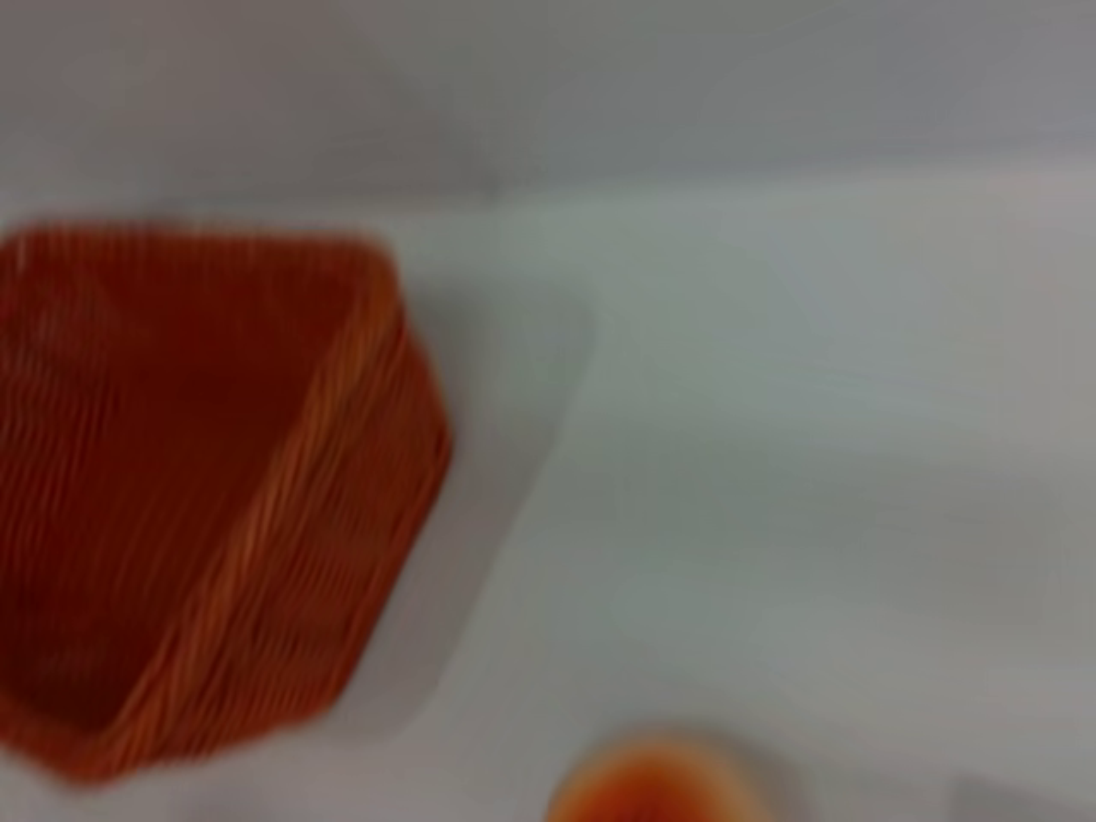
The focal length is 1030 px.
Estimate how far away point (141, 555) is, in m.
0.490
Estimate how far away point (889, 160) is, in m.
0.418
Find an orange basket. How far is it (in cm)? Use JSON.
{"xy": [226, 435], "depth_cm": 51.0}
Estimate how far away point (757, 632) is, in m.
0.352
